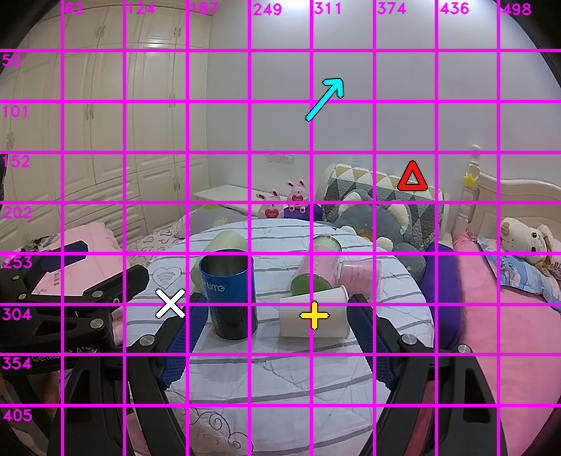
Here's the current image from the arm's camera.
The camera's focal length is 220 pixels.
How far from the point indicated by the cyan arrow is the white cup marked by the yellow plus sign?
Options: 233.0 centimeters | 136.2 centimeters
136.2 centimeters
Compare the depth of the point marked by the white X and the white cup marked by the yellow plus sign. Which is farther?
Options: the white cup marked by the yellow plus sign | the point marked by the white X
the point marked by the white X
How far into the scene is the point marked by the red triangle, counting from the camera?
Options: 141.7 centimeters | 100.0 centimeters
100.0 centimeters
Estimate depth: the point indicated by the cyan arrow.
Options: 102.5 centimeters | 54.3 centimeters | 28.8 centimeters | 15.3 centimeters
102.5 centimeters
